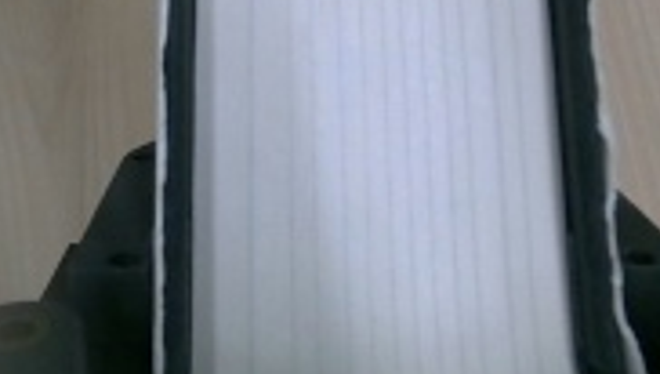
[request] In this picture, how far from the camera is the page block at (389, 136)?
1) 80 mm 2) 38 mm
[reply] 1) 80 mm
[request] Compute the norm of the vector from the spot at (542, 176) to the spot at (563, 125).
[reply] 6 mm.
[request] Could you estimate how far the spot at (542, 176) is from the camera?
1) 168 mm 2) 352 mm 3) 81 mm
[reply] 3) 81 mm
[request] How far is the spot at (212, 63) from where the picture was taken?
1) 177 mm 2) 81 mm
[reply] 2) 81 mm
